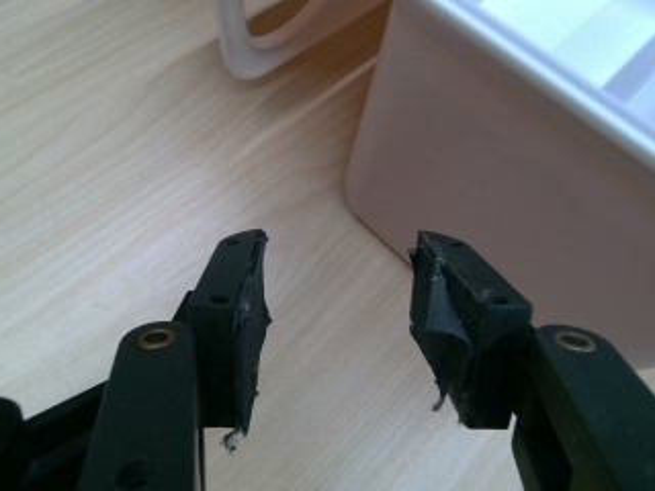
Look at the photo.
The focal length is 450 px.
Q1. Distance from camera: which is greater, point (334, 82) or point (424, 461)?
A1. point (334, 82)

Q2. What's the depth of point (367, 46) in this frame, in centimeters?
A2. roughly 29.5 cm

Q3. What depth does the camera see point (60, 201) at, in centimeters?
A3. roughly 21.9 cm

Q4. Which of point (365, 451) and point (332, 246) is at the front, depth-wise?
A4. point (365, 451)

